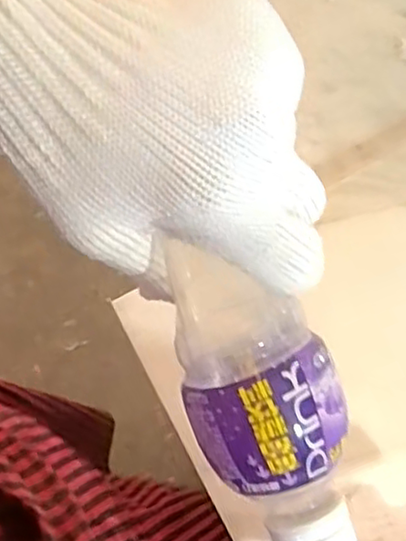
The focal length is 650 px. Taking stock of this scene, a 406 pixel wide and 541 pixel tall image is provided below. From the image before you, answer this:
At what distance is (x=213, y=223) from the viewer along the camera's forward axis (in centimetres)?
19.5

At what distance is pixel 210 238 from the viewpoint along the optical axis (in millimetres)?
202

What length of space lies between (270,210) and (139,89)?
0.175 ft

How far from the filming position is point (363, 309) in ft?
1.18

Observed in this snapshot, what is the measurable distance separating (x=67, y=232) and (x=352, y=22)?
308 millimetres

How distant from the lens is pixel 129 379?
1182mm

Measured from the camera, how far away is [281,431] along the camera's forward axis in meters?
0.22

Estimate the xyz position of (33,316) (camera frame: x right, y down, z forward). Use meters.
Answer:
(-0.319, 0.084, 1.240)

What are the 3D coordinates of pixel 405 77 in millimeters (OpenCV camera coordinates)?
(132, -127, 417)

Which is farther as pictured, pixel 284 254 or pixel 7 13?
pixel 284 254

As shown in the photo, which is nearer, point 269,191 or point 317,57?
point 269,191

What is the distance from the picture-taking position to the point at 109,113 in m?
0.18

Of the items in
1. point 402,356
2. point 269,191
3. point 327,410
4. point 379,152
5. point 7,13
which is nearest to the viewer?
point 7,13

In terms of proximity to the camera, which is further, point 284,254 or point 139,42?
point 284,254

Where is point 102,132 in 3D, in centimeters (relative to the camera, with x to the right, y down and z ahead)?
(-2.8, -3.9, 18.3)

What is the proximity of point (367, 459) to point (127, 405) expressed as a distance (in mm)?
878

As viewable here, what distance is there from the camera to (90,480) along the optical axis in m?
0.43

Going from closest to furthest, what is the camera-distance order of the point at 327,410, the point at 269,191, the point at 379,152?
the point at 269,191 → the point at 327,410 → the point at 379,152

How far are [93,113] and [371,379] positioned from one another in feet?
0.75

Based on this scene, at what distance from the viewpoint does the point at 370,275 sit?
1.189 feet

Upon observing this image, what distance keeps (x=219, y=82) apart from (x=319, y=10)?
295 mm

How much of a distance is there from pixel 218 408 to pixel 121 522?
0.758ft

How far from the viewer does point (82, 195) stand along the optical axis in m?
0.20
